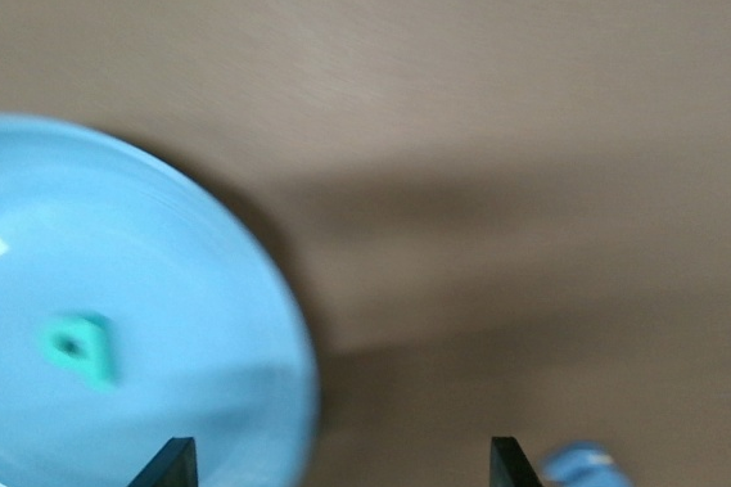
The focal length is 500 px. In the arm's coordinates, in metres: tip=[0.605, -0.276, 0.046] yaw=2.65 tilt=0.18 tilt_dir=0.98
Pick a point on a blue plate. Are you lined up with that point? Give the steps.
Blue plate: pixel (131, 321)
Spot straight below the gripper: (354, 373)
Error right in the image ≈ -0.088 m
Error up in the image ≈ 0.028 m
Image right, in the arm's axes = (cos(yaw), sin(yaw)) = (cos(2.65), sin(2.65)) = (-0.882, 0.472)
Image up, in the arm's axes = (-sin(yaw), cos(yaw)) = (-0.472, -0.882)
Move = error right × image right + error up × image up = -0.088 × (-0.882, 0.472) + 0.028 × (-0.472, -0.882) = (0.064, -0.066) m
Goal = tip + move = (0.605, -0.276) + (0.064, -0.066) = (0.669, -0.342) m
Distance to move = √(0.064² + (-0.066)²) = 0.092 m
Lined up (within 0.02 m)? 0.092 ≥ 0.02, so no
